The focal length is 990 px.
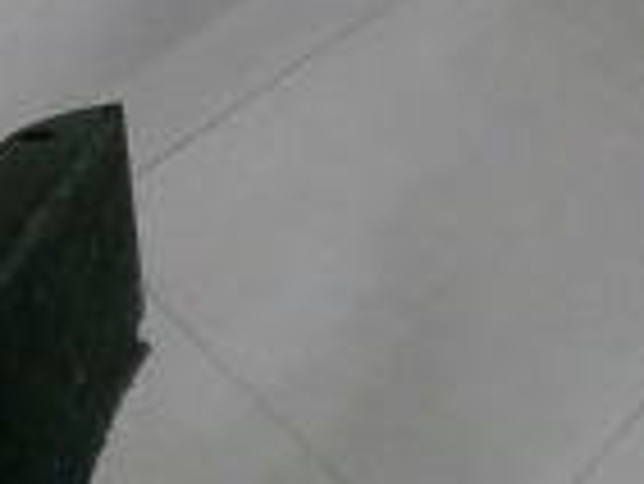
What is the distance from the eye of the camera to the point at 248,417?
0.16 meters

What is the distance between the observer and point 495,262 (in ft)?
0.58

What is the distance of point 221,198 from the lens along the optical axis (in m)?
0.18

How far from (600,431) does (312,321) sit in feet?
0.17

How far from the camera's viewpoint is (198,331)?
165 mm

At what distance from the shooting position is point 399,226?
17.9 centimetres

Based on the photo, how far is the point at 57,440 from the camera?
0.300 ft

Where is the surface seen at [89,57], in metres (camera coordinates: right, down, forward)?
(-0.045, -0.036, 0.195)

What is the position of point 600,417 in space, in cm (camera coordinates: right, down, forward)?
(4.6, 2.9, 16.1)

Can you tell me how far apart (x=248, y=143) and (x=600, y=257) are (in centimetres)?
6.8

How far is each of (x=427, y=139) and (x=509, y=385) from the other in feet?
0.17

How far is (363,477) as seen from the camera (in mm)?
153

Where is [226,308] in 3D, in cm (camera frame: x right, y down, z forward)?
(-1.6, 1.1, 16.8)

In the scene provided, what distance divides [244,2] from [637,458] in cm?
11.8

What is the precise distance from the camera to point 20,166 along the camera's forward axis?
0.10 metres

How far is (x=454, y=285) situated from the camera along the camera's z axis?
0.17m
